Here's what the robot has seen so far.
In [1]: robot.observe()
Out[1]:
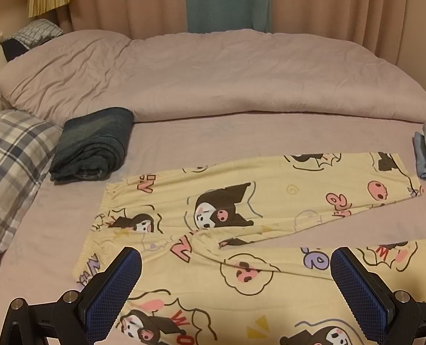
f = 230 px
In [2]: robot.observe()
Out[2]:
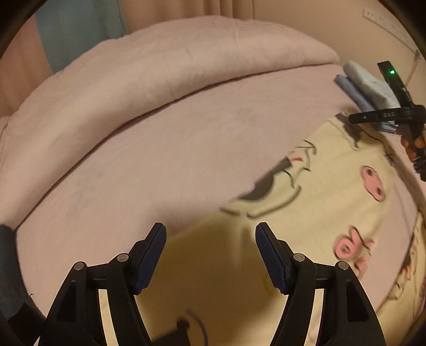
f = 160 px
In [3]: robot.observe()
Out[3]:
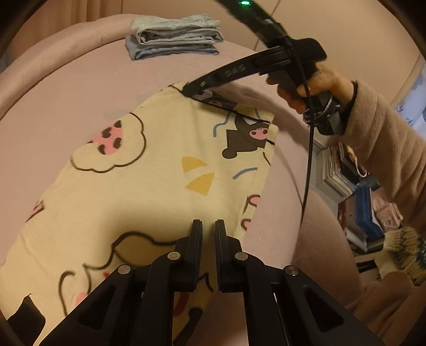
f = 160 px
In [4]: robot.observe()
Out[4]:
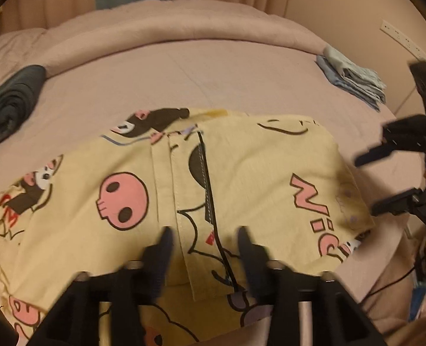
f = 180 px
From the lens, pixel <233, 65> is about 32.6 cm away.
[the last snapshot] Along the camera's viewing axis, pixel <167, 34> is 37.4 cm out.
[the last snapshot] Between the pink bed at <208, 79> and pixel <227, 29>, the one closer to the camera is the pink bed at <208, 79>.
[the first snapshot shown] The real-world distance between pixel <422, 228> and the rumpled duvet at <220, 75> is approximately 67.0 cm.
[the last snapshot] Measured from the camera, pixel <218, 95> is 25.0 cm away.
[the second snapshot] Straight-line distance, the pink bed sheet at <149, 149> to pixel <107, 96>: 14.2 cm.
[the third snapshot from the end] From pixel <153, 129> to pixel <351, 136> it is 32.1 cm.
